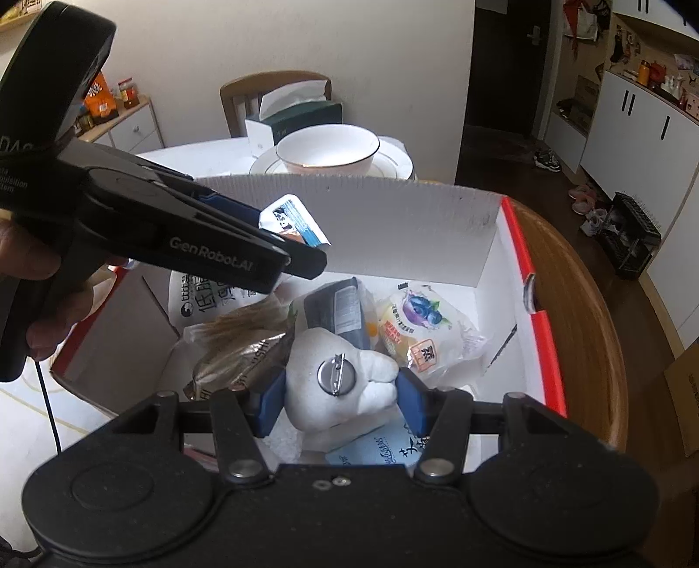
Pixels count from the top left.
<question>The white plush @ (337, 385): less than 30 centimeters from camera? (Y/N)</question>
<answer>Y.</answer>
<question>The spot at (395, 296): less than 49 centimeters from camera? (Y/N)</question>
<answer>Y.</answer>
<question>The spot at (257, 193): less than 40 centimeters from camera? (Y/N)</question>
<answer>Y.</answer>
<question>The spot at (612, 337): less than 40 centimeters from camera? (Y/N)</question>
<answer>Y.</answer>
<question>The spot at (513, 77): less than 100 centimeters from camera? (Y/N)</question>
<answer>N.</answer>
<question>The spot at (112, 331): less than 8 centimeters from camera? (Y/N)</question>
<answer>N.</answer>
